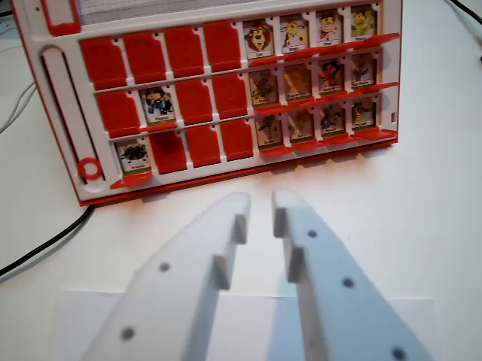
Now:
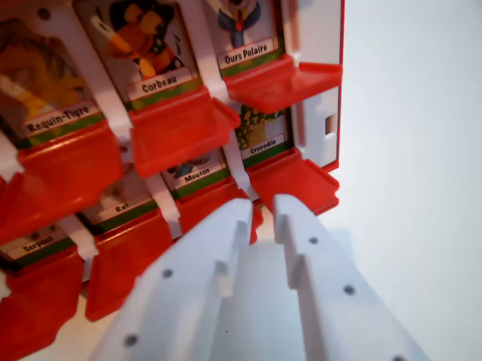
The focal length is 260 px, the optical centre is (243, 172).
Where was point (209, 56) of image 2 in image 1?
[349, 81]
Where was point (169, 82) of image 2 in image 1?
[331, 89]
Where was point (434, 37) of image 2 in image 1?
[457, 96]
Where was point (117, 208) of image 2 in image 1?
[298, 135]
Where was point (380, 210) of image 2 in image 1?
[421, 168]
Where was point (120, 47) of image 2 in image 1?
[321, 75]
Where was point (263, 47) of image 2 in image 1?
[367, 82]
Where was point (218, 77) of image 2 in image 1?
[350, 88]
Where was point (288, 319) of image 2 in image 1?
[366, 205]
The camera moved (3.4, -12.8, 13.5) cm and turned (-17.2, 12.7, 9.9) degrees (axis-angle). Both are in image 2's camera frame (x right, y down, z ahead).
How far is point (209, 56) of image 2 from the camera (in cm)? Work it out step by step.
Match in image 1: (349, 81)
Lens distortion: small
Corrected for the turn = (349, 81) rotated by (17.2, -12.7, -9.9) degrees = (273, -26)
Shift in y = -26 − 56 = -82 px
Pixels from centre = -26 − 172 = -198 px
Depth = (focal length × move down − pixels from centre × move ahead) / shift = (260 × (-12.8) − (-198) × 13.5) / (-82) = (-3328 − (-2673)) / (-82) = -655 / (-82) = 8.0 cm
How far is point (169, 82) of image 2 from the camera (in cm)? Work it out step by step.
Match in image 1: (331, 89)
Lens distortion: small
Corrected for the turn = (331, 89) rotated by (17.2, -12.7, -9.9) degrees = (255, -14)
Shift in y = -14 − 82 = -96 px
Pixels from centre = -14 − 172 = -186 px
Depth = (focal length × move down − pixels from centre × move ahead) / shift = (260 × (-12.8) − (-186) × 13.5) / (-96) = (-3328 − (-2511)) / (-96) = -817 / (-96) = 8.5 cm
